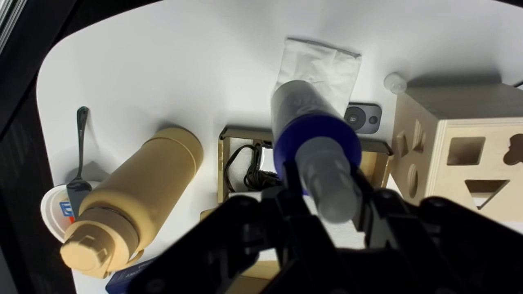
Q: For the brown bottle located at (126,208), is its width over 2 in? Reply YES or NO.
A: YES
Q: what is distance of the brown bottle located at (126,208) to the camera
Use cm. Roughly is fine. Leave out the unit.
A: 31
